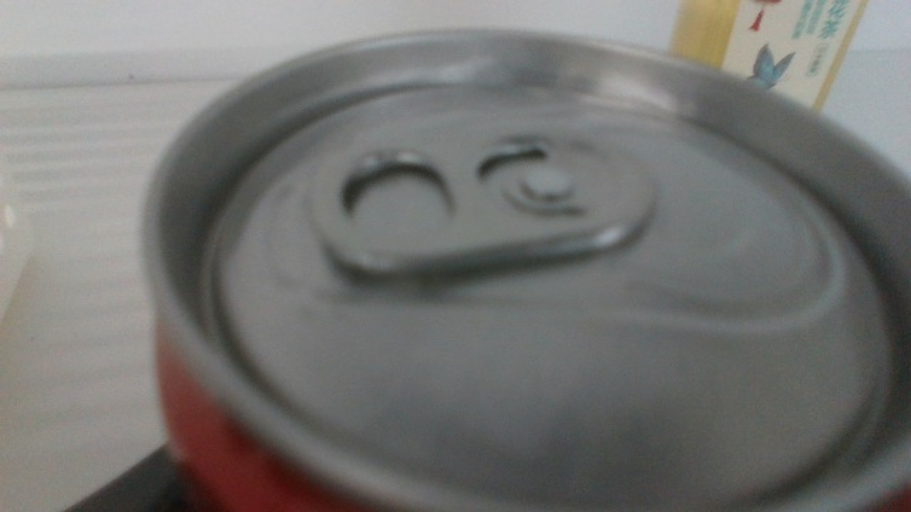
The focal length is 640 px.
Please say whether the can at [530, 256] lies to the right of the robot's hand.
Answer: Yes.
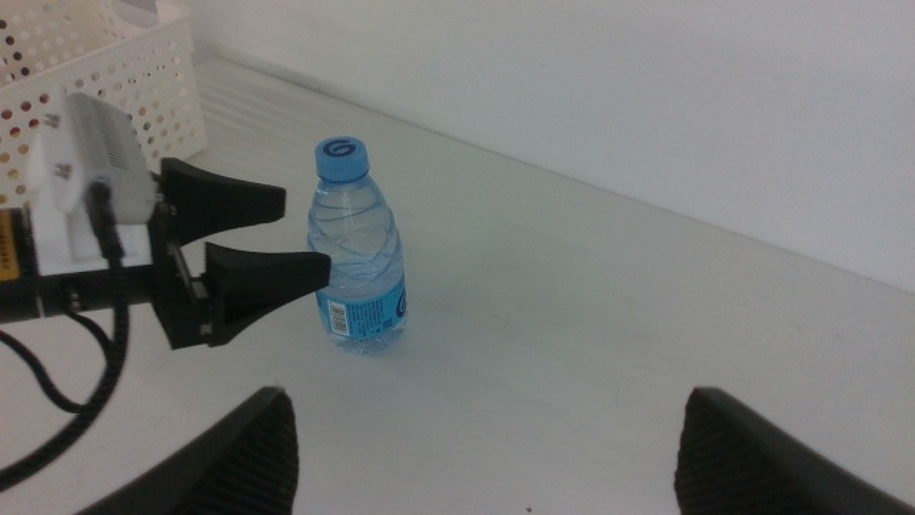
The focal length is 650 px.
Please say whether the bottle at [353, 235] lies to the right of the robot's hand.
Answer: No.
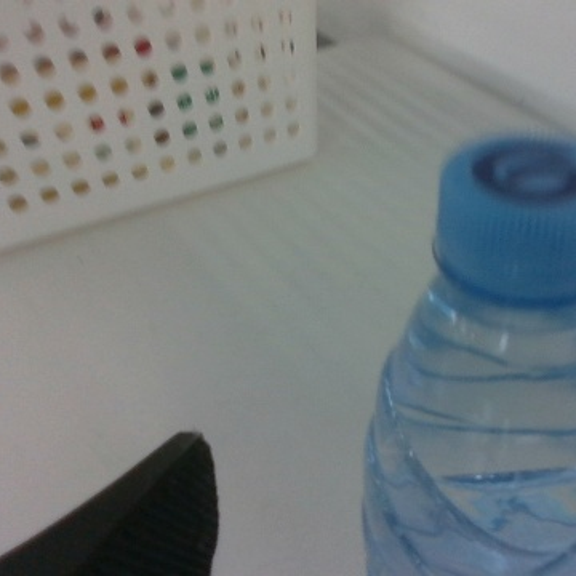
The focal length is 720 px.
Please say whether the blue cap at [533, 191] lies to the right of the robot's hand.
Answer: Yes.
